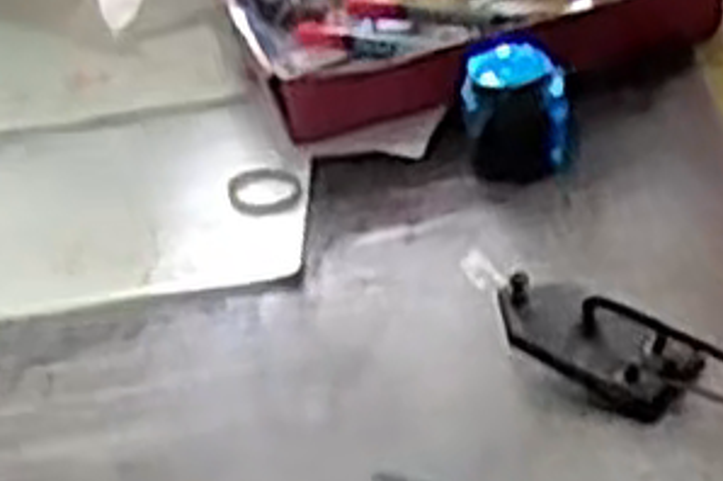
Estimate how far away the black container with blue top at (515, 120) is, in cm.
100.5
